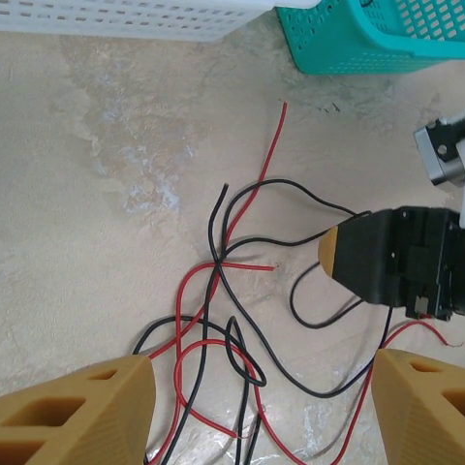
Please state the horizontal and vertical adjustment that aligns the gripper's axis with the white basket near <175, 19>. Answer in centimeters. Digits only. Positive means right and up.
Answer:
(-5.8, 8.9)
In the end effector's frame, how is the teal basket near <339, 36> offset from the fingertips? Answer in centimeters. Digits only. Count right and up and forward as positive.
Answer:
(6.5, 8.0, 27.6)
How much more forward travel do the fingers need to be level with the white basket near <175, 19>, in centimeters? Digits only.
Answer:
22.6
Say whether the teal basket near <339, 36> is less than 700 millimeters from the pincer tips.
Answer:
yep
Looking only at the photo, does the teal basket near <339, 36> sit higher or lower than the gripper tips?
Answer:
higher
